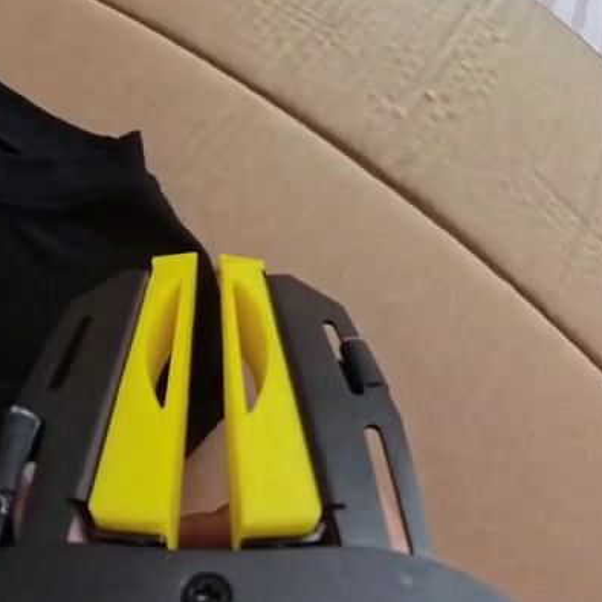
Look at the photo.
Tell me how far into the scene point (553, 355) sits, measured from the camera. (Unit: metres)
Depth: 0.281 m.
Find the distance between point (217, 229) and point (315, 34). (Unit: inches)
approx 6.8 in
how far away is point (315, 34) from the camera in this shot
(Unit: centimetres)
About 28.3 cm from the camera.
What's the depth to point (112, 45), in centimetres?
The camera is 25.2 cm from point (112, 45).
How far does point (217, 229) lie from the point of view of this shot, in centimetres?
Somewhere near 24.5 cm.
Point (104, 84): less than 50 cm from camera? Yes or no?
Yes.
